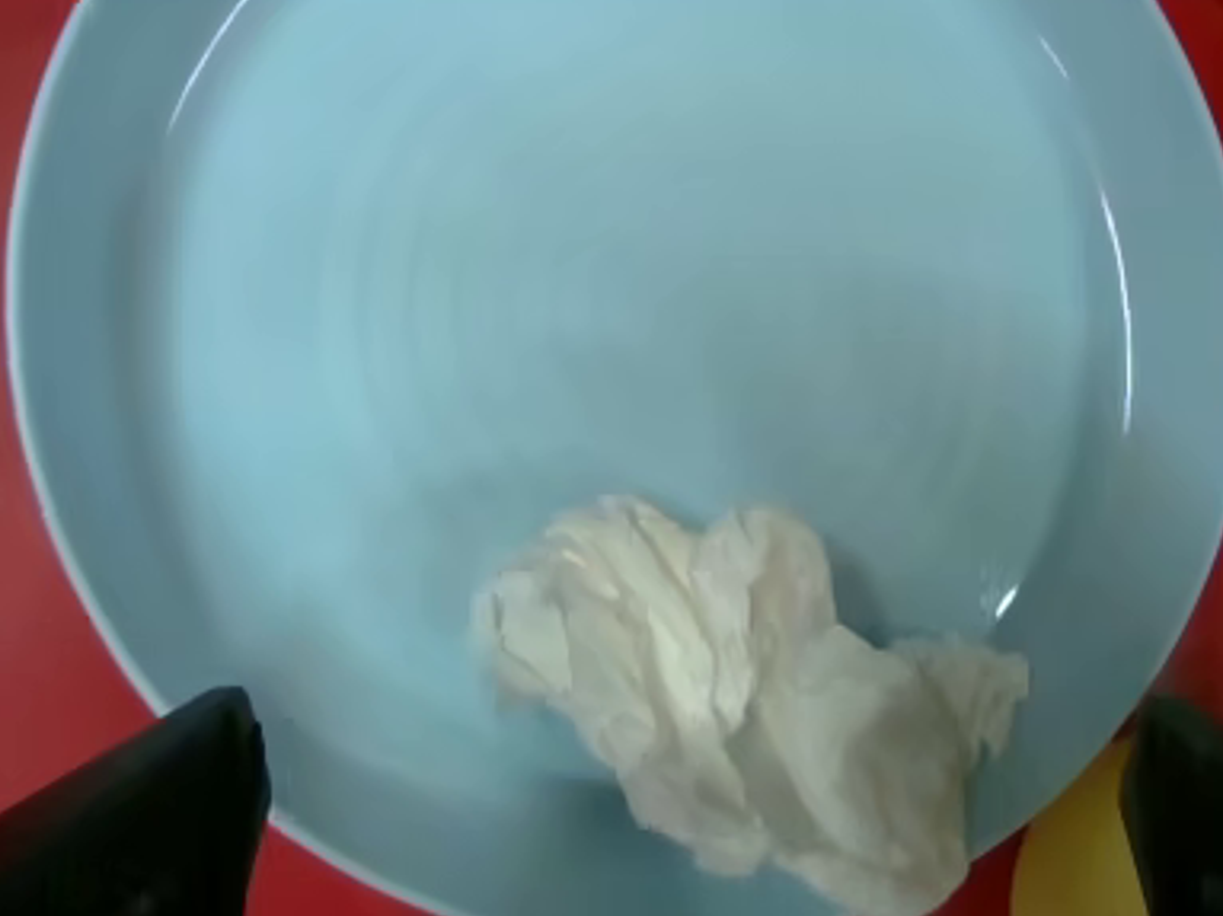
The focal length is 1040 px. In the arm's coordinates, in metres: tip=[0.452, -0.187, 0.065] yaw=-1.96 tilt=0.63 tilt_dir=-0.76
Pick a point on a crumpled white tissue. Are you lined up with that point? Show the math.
Crumpled white tissue: pixel (752, 710)
Where the gripper would land if lowered vertically: (620, 678)
Error right in the picture ~ 0.016 m
Error up in the picture ~ -0.004 m
Picture right, in the arm's axes = (cos(yaw), sin(yaw)) = (cos(-1.96), sin(-1.96)) = (-0.379, -0.925)
Picture up, in the arm's axes = (-sin(yaw), cos(yaw)) = (0.925, -0.379)
Move = error right * picture right + error up * picture up = 0.016 * (-0.379, -0.925) + (-0.004) * (0.925, -0.379) = (-0.010, -0.013) m
Goal = tip + move = (0.452, -0.187) + (-0.010, -0.013) = (0.442, -0.200) m
Length of the move = sqrt((-0.010)**2 + (-0.013)**2) = 0.016 m
Lined up (within 0.02 m)? 0.016 < 0.02, so yes
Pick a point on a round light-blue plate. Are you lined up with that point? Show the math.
Round light-blue plate: pixel (480, 215)
Where the gripper would land if lowered vertically: (620, 678)
Error right in the picture ~ -0.019 m
Error up in the picture ~ 0.067 m
Picture right, in the arm's axes = (cos(yaw), sin(yaw)) = (cos(-1.96), sin(-1.96)) = (-0.379, -0.925)
Picture up, in the arm's axes = (-sin(yaw), cos(yaw)) = (0.925, -0.379)
Move = error right * picture right + error up * picture up = -0.019 * (-0.379, -0.925) + 0.067 * (0.925, -0.379) = (0.069, -0.008) m
Goal = tip + move = (0.452, -0.187) + (0.069, -0.008) = (0.521, -0.195) m
Length of the move = sqrt(0.069**2 + (-0.008)**2) = 0.069 m
Lined up (within 0.02 m)? 0.069 >= 0.02, so no
